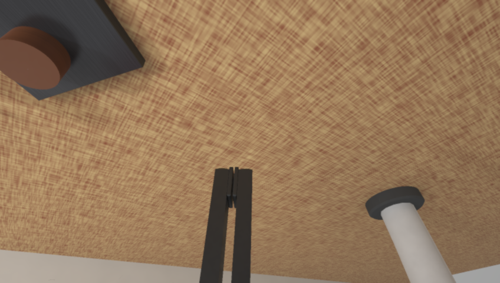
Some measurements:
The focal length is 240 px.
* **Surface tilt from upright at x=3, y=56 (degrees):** 90
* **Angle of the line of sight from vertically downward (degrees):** 49
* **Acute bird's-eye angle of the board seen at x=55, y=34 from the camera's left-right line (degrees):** 74
